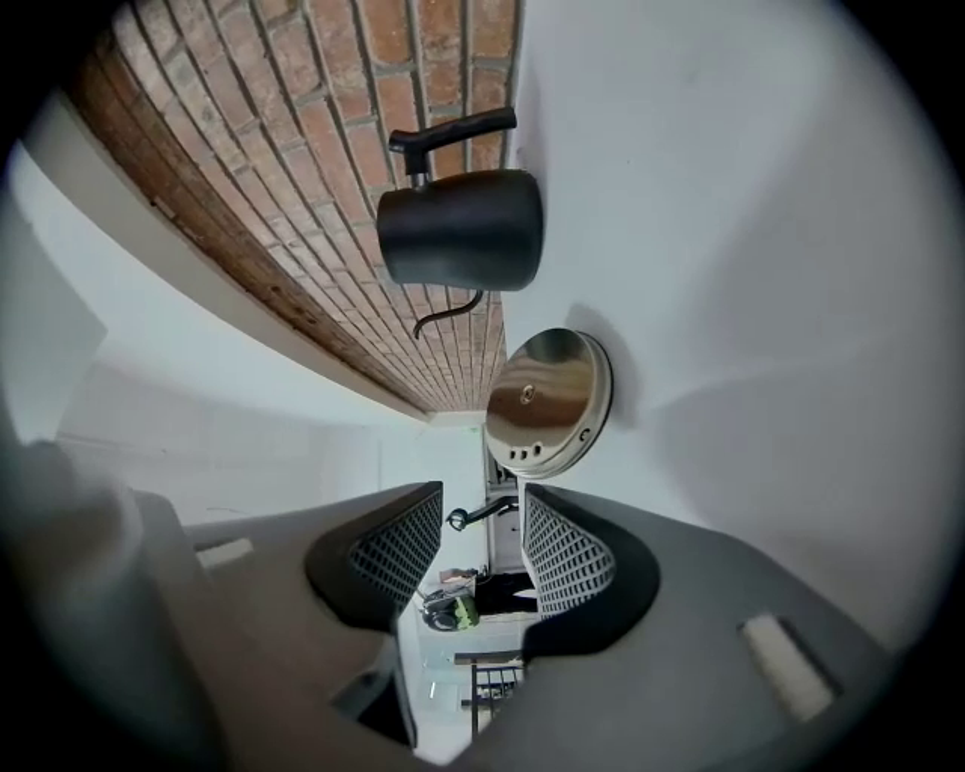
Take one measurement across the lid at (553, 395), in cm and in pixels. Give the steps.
Physical span: about 8.2 cm
Edges: (505, 469), (592, 338)
Span in the image = sqrt((592 - 505)^2 + (469 - 338)^2) = 157 px
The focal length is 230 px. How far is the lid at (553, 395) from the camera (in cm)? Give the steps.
Distance = focal length * physical span / span in the image = 230 * 8.2 / 157 = 12.0 cm
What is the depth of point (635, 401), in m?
0.085
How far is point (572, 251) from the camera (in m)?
0.130
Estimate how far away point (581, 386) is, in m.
0.100
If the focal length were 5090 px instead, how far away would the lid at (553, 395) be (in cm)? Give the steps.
Distance = focal length * physical span / span in the image = 5090 * 8.2 / 157 = 265.8 cm
